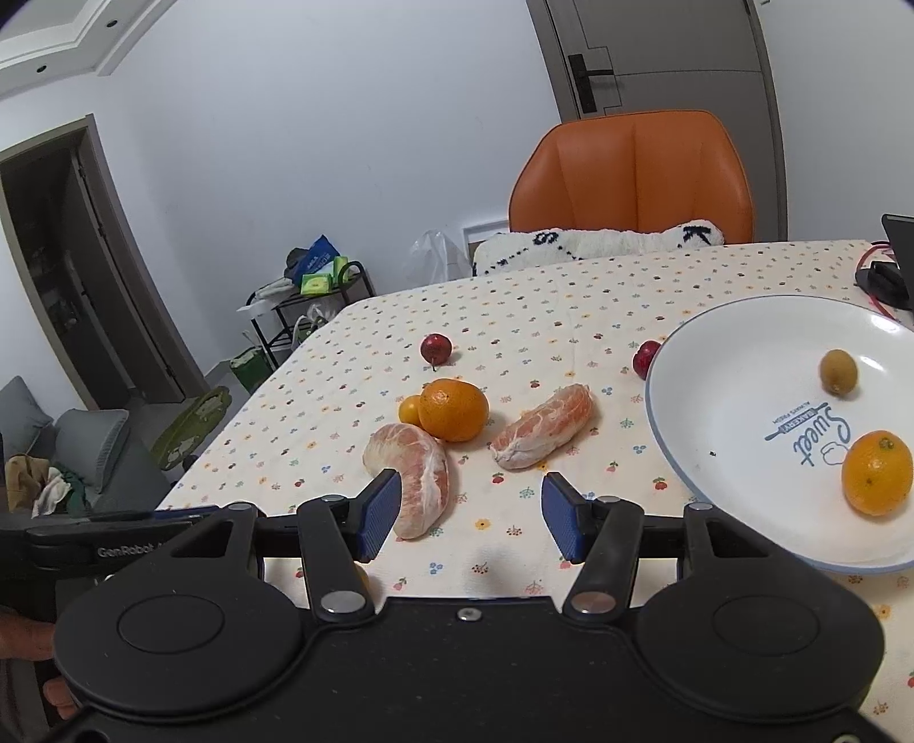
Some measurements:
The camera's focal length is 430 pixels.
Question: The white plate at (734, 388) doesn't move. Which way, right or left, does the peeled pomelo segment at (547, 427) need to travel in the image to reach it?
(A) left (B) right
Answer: (B)

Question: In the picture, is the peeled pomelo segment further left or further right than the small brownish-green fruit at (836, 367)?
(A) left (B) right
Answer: (A)

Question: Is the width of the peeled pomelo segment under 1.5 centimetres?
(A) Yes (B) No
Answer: (B)

